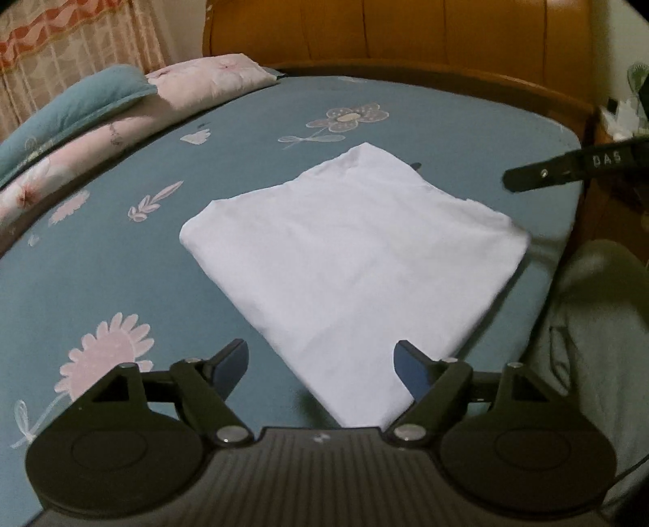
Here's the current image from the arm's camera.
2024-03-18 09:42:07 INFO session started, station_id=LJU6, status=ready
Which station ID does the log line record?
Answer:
The log line records the station ID LJU6.
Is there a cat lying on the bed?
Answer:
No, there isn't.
dist the folded white garment near (353, 259) to the bed near (101, 283), in centimetres?
Answer:
33.0 cm
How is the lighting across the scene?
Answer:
The light is soft and fairly dim, with gentle shadows around the cloth.
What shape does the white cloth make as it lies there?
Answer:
Roughly a square
Could you check which is nearer to the camera, the spot at (362, 130) or the spot at (383, 339)?
Answer:
the spot at (383, 339)
Okay, how far behind the folded white garment near (353, 259) does the bed near (101, 283) sit, in centimetres?
Answer:
7.6 cm
